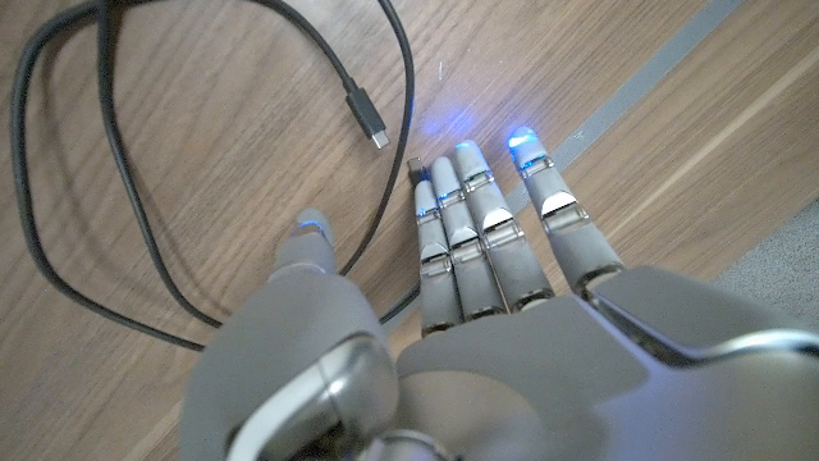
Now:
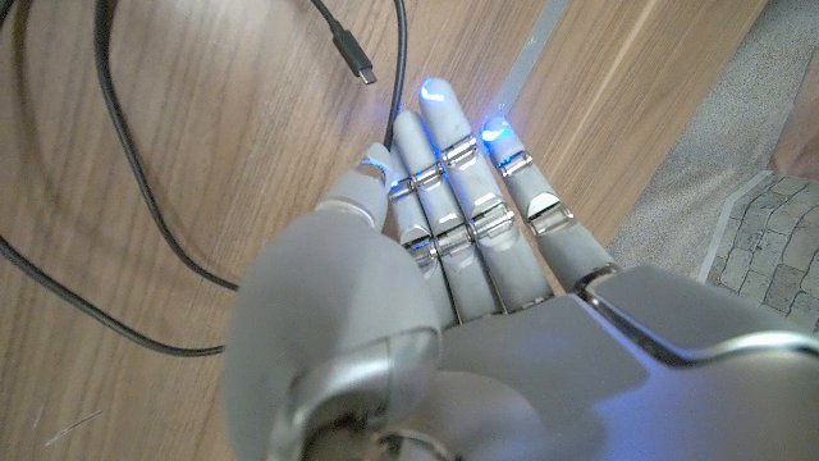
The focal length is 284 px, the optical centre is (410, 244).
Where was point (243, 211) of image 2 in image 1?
[205, 210]
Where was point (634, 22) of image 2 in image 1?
[697, 149]
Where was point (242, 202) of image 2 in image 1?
[206, 200]
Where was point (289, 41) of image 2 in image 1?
[307, 50]
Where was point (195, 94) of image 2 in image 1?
[182, 71]
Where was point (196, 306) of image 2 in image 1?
[123, 292]
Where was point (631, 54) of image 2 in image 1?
[686, 181]
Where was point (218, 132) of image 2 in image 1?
[198, 119]
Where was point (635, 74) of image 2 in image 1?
[684, 203]
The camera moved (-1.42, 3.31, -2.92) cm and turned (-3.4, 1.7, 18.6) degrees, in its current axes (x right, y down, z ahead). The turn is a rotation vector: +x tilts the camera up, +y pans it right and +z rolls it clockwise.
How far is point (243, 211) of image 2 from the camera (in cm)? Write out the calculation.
Match in image 1: (205, 210)
Lens distortion: small
Without the rotation = (205, 210) rotated by (3.4, -1.7, -18.6) degrees = (189, 263)
Disparity in x = 189 − 243 = -54 px
Pixels from centre = 189 − 410 = -221 px
Depth = (focal length × move right − pixels from centre × move ahead) ÷ disparity = (284 × (-1.42) − (-221) × (-2.92)) ÷ (-54) = (-403.28 − 645.32) ÷ (-54) = -1048.6 ÷ (-54) = 19.4 cm
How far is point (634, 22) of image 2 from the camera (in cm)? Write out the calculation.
Match in image 1: (697, 149)
Lens distortion: small, but non-square pixels can throw off triangulation
Depth by eye ≈ 27.0 cm
